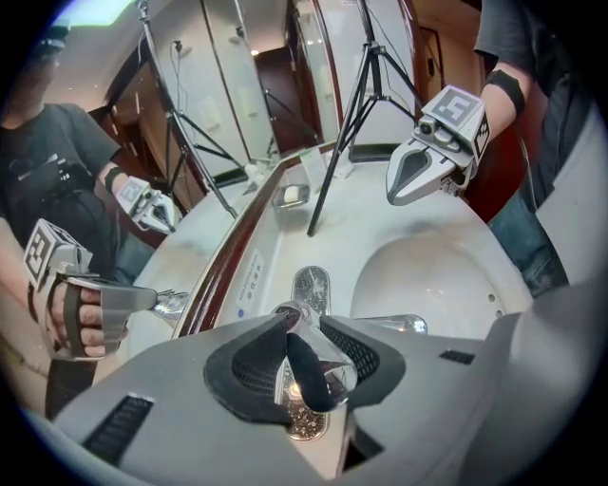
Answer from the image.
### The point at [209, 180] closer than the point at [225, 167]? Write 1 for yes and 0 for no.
1

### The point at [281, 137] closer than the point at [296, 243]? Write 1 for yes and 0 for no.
0

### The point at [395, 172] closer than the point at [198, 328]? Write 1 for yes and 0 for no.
0

